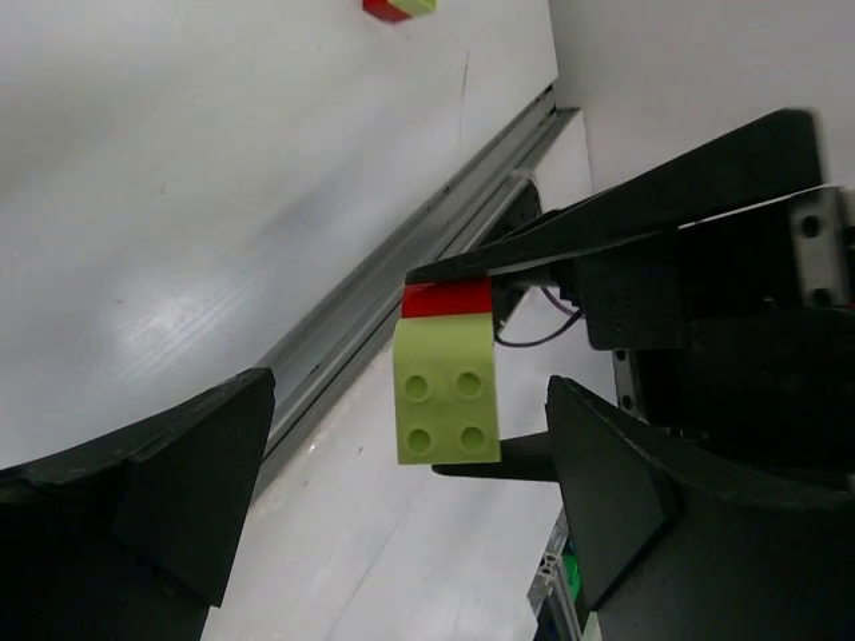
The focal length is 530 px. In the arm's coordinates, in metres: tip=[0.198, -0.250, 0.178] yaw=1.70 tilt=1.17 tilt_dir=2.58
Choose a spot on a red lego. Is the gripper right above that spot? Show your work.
Red lego: pixel (464, 297)
Where the gripper would land: (113, 341)
Gap right in the picture ~ 0.041 m
Gap up in the picture ~ 0.024 m
Picture right, in the arm's axes = (cos(yaw), sin(yaw)) = (cos(1.70), sin(1.70)) = (-0.129, 0.992)
Picture up, in the arm's axes = (-sin(yaw), cos(yaw)) = (-0.992, -0.129)
Move = gap right * picture right + gap up * picture up = 0.041 * (-0.129, 0.992) + 0.024 * (-0.992, -0.129) = (-0.029, 0.038) m
New position = tip + move = (0.198, -0.250) + (-0.029, 0.038) = (0.169, -0.212) m
Distance to move = sqrt((-0.029)**2 + 0.038**2) = 0.048 m
Lined up (within 0.02 m)? 0.048 >= 0.02, so no
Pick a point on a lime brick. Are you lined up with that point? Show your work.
Lime brick: pixel (446, 417)
Where the gripper would land: (113, 341)
Gap right in the picture ~ 0.018 m
Gap up in the picture ~ -0.013 m
Picture right, in the arm's axes = (cos(yaw), sin(yaw)) = (cos(1.70), sin(1.70)) = (-0.129, 0.992)
Picture up, in the arm's axes = (-sin(yaw), cos(yaw)) = (-0.992, -0.129)
Move = gap right * picture right + gap up * picture up = 0.018 * (-0.129, 0.992) + (-0.013) * (-0.992, -0.129) = (0.011, 0.020) m
New position = tip + move = (0.198, -0.250) + (0.011, 0.020) = (0.209, -0.230) m
Distance to move = sqrt(0.011**2 + 0.020**2) = 0.023 m
Lined up (within 0.02 m)? 0.023 >= 0.02, so no
